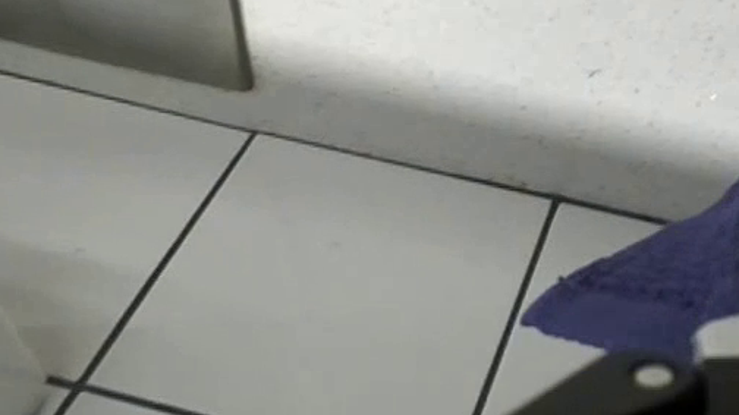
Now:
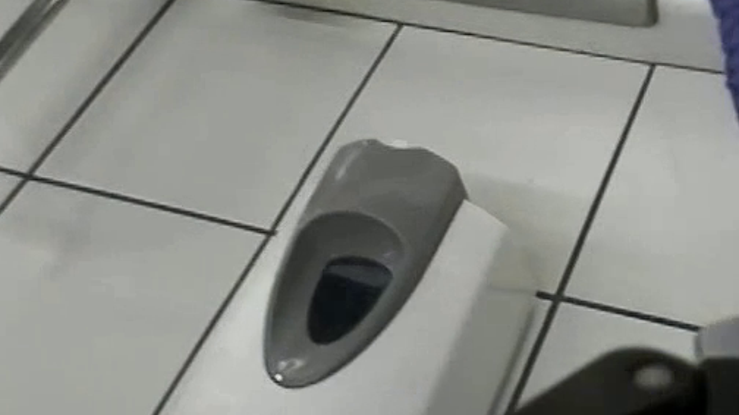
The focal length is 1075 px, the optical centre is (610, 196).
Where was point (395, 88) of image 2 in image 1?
out of view
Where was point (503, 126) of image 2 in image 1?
[62, 190]
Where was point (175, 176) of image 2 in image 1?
out of view
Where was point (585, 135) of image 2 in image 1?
[157, 207]
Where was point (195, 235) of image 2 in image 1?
out of view
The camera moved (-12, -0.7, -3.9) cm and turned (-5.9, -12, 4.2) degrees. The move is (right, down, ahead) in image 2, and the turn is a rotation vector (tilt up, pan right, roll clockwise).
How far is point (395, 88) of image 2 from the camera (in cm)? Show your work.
In image 1: out of view, so can't triangulate
Depth by eye ≈ 79.1 cm
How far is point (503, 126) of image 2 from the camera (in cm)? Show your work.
In image 1: (62, 190)
Lens distortion: small
With the camera's turn undone = (62, 190) rotated by (5.9, 12, -4.2) degrees = (317, 113)
Parallax in x = 317 − 503 = -186 px
Pixels from centre = 317 − 610 = -293 px
Depth = (focal length × move right − pixels from centre × move ahead) / parallax = (1075 × (-12) − (-293) × (-3.9)) / (-186) = (-12900 − 1142.7) / (-186) = -14042.7 / (-186) = 75.5 cm
